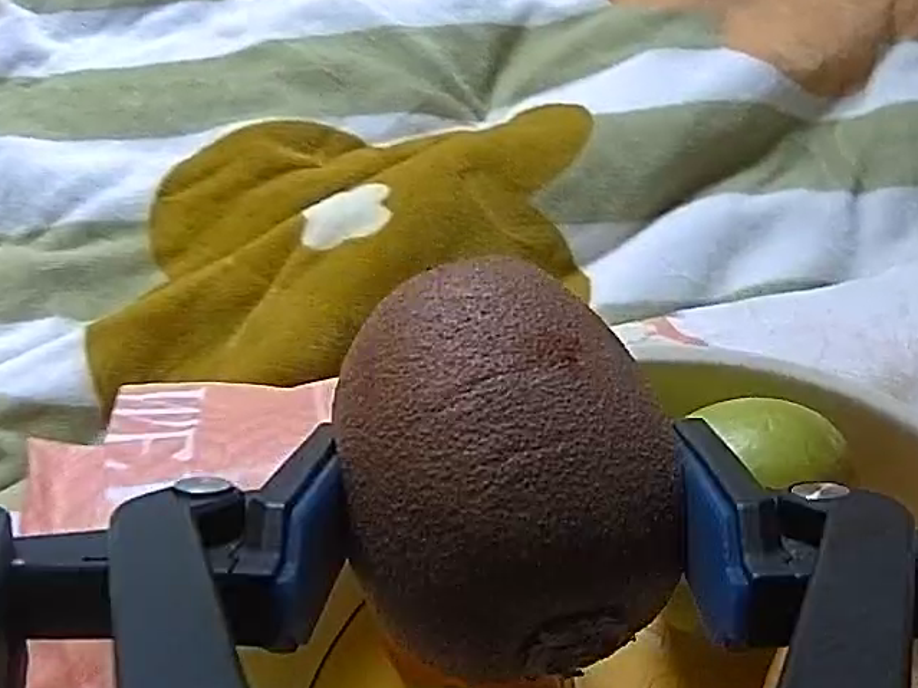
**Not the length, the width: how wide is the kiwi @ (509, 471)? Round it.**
Best guess: 4cm.

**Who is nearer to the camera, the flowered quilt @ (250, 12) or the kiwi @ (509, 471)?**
Closer: the kiwi

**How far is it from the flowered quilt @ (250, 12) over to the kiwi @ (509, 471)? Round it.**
Looks like 65cm.

